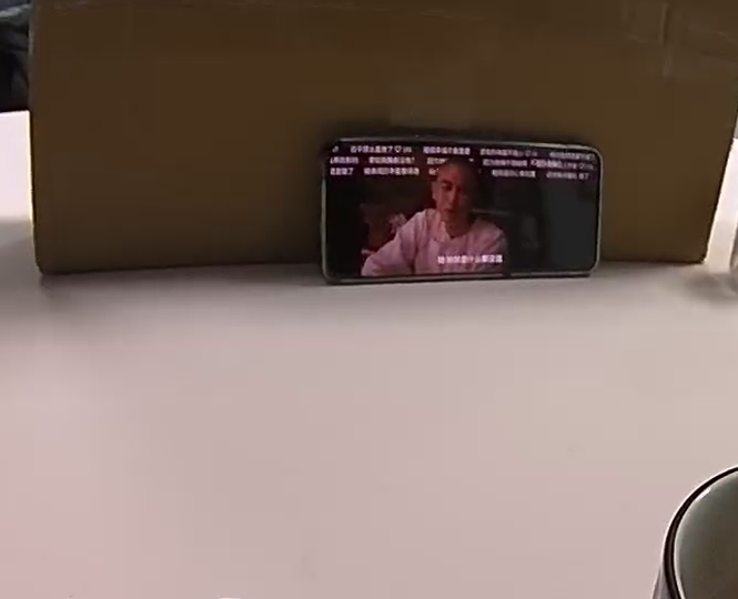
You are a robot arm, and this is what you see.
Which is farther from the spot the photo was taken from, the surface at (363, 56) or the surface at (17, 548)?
the surface at (363, 56)

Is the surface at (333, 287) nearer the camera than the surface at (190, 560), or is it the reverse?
the surface at (190, 560)

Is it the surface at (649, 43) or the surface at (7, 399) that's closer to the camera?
the surface at (7, 399)

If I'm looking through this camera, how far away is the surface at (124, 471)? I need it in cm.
26.2 centimeters

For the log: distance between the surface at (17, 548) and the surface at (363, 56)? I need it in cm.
30.2 centimeters

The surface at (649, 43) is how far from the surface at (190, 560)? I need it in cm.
38.8 centimeters

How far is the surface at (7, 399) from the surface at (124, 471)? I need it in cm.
7.8 centimeters

